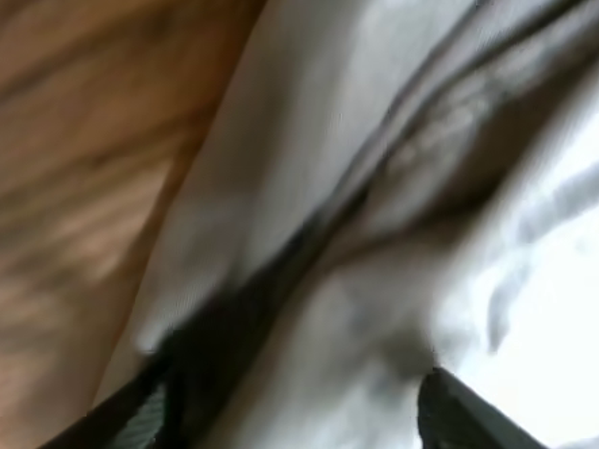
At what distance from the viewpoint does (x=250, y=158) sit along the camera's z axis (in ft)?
0.236

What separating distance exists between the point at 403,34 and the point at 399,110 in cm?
1.2

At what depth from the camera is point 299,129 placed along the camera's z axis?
0.070 metres

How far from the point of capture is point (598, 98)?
7.5 cm

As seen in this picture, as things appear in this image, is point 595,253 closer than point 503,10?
No

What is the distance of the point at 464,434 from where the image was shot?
7.0cm

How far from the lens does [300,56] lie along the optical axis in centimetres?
6.4

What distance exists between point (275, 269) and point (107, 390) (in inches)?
1.85

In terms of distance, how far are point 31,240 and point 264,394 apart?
5.3 centimetres

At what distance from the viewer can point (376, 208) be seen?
81mm

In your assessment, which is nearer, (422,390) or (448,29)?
(448,29)

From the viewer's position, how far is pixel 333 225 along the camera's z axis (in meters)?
0.081

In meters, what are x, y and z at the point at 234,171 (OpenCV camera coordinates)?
(-0.011, -0.009, 0.073)

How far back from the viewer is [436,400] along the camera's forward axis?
8.3 centimetres

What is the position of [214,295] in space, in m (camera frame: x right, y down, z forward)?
(-0.016, 0.013, 0.082)

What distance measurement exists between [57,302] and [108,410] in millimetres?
25

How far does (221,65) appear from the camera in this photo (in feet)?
0.208

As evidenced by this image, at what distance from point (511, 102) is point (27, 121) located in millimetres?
77

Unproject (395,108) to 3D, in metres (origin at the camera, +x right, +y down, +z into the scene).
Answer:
(0.016, -0.019, 0.073)

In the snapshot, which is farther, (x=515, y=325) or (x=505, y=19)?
(x=515, y=325)

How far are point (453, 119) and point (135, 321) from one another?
0.070 m
